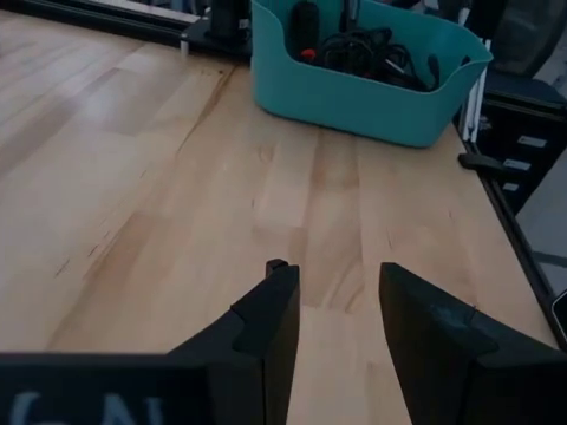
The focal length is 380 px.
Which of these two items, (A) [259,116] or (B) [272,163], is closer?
(B) [272,163]

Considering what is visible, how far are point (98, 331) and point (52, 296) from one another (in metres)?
0.04

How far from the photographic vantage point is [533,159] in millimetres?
654

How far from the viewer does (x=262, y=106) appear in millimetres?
496

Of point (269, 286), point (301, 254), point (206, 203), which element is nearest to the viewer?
point (269, 286)

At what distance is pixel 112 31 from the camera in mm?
639

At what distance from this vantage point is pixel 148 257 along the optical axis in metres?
0.29

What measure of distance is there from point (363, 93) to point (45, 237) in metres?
0.34

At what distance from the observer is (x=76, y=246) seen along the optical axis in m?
0.29

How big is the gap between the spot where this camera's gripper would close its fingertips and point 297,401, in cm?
14.2

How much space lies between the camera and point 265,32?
43.3cm

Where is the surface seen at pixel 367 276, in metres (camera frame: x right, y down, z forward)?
(0.068, 0.052, 0.304)

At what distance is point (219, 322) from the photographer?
70mm

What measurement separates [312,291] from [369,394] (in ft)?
0.27

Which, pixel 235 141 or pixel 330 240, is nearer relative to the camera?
pixel 330 240

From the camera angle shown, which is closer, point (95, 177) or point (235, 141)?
point (95, 177)

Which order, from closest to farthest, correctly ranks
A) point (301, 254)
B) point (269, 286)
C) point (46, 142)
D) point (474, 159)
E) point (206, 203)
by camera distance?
point (269, 286) < point (301, 254) < point (206, 203) < point (46, 142) < point (474, 159)

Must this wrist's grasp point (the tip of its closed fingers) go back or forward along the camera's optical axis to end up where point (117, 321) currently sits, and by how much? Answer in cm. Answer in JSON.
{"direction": "forward", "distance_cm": 13.5}

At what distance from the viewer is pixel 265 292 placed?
0.277 feet

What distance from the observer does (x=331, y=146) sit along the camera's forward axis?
45.9cm

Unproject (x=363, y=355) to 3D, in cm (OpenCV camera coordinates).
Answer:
(5.3, 9.5, 24.8)

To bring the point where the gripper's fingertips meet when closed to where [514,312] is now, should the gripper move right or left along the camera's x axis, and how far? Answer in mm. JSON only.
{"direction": "right", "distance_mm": 170}

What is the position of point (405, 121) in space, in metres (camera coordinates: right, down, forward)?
(0.147, -0.110, 0.451)

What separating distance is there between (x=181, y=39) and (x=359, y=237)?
45.4 centimetres

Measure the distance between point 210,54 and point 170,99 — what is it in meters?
0.18

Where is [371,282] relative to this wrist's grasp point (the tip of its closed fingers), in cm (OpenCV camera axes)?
(5.2, 3.5, 19.1)

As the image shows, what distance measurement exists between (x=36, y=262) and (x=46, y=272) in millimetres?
12
